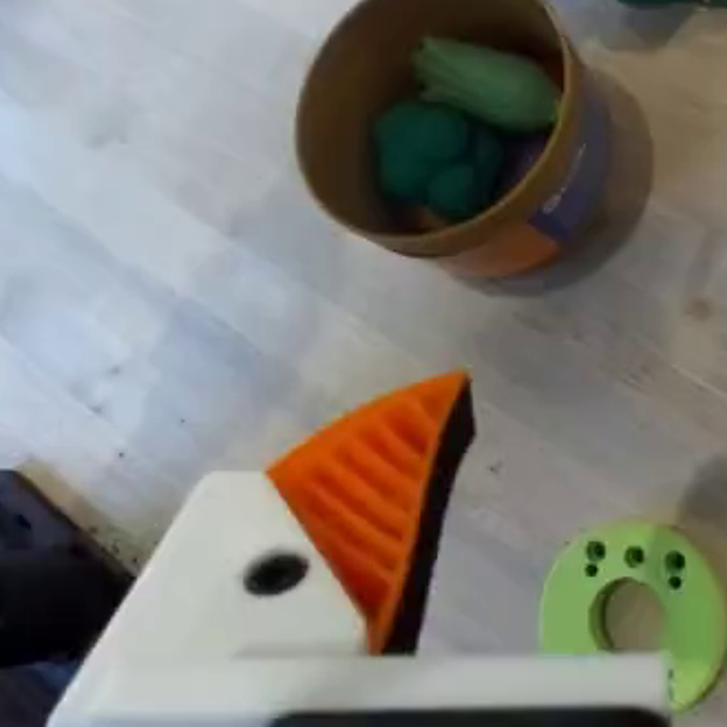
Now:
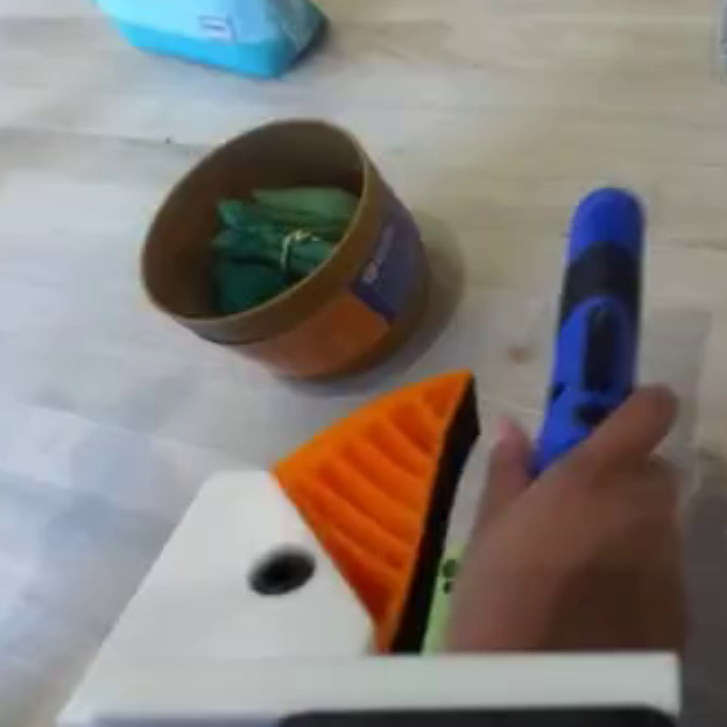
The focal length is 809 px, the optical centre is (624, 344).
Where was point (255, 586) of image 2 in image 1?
on the gripper
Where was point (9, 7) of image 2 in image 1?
out of view
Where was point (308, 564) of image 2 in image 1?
on the gripper
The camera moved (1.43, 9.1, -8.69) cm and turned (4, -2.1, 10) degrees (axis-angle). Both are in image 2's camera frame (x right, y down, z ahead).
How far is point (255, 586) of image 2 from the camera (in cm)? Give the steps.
In image 1: it moves with the camera, so can't triangulate
Depth ≈ 11.8 cm
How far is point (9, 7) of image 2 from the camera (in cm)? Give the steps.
In image 1: out of view, so can't triangulate
Depth ≈ 80.1 cm
